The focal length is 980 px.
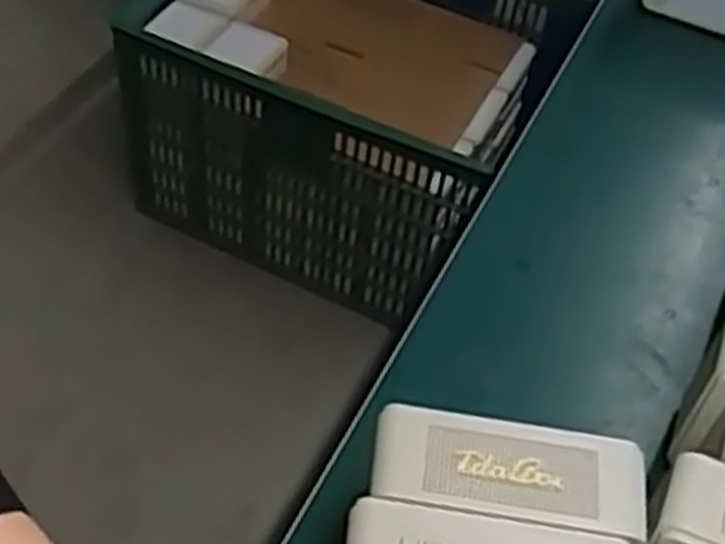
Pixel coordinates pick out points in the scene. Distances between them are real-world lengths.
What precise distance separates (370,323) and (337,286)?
0.08m

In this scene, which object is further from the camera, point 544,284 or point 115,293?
point 115,293

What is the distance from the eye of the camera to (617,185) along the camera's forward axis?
0.78 meters

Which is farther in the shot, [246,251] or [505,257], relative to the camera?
[246,251]

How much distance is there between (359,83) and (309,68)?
0.326 feet

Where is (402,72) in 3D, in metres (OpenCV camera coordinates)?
(0.069, -0.351, 1.709)

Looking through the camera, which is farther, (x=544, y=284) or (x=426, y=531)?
(x=544, y=284)

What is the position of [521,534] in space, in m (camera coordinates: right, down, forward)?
(0.076, 0.125, 0.490)

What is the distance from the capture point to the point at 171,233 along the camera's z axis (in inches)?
69.29

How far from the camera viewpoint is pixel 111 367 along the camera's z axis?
5.783ft

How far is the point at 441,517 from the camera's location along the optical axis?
0.49m

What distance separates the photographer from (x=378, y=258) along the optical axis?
5.204 feet

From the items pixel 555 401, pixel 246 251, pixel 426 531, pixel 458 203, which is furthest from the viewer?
pixel 246 251

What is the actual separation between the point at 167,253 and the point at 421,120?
0.52 m

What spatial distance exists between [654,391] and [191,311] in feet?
4.03

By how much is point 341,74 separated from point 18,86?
755 mm

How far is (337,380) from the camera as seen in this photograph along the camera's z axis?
5.588 ft

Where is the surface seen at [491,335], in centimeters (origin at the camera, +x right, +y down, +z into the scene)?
(8.9, 4.3, 70.2)

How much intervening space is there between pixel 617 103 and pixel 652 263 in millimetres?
189

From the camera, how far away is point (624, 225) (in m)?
0.76

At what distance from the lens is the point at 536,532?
491 mm

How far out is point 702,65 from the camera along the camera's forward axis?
931 mm

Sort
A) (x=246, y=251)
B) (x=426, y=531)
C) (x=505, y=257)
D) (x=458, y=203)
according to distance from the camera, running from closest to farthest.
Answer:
1. (x=426, y=531)
2. (x=505, y=257)
3. (x=458, y=203)
4. (x=246, y=251)
